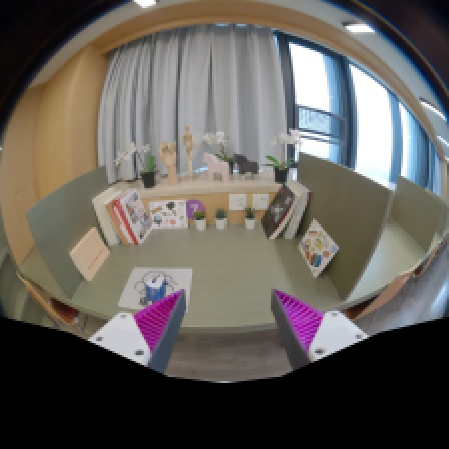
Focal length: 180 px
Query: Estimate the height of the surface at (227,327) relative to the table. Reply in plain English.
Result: It's 0.0 cm up.
